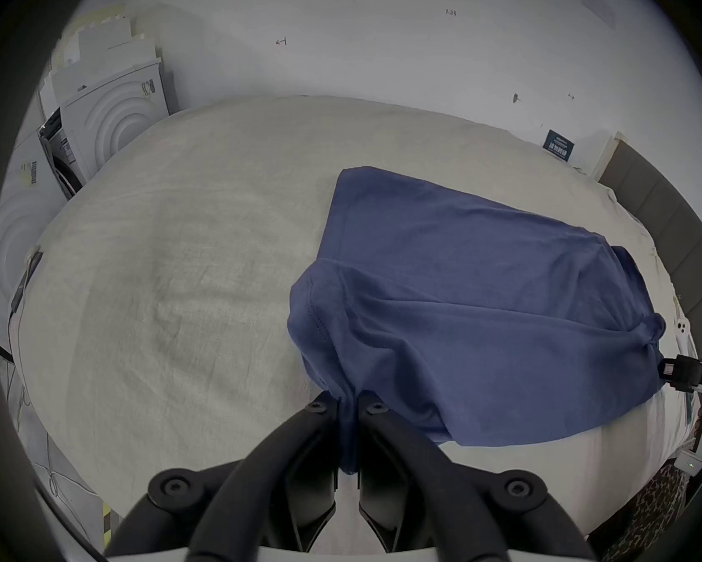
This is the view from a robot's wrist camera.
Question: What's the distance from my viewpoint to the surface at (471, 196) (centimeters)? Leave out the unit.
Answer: 30.4

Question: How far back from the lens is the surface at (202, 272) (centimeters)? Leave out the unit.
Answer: 20.3

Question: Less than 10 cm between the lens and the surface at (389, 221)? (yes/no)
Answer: No.

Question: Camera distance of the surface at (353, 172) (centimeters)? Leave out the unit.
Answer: 28.4

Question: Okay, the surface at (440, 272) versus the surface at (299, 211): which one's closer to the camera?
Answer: surface at (440, 272)

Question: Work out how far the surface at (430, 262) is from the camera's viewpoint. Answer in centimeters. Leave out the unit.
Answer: 22.4

